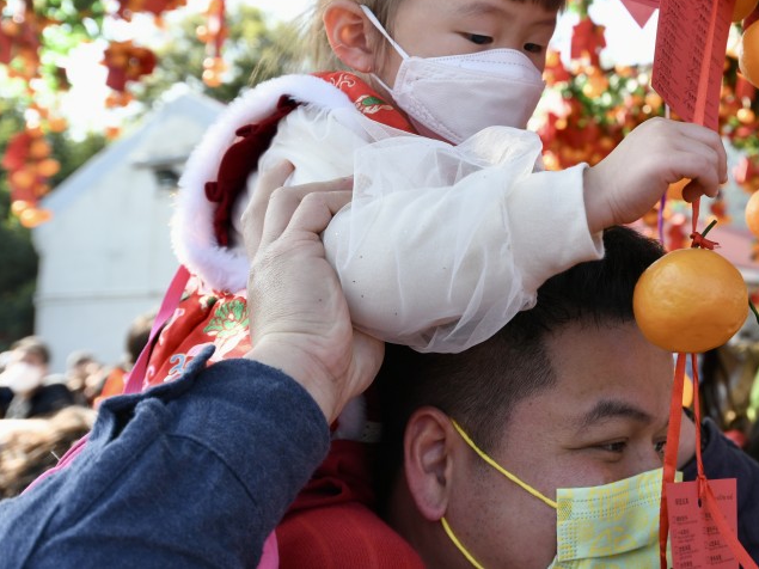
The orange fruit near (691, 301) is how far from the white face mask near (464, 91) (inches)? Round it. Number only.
14
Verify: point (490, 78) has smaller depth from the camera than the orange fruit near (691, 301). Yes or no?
no
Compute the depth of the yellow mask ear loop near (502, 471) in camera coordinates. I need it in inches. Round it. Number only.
39
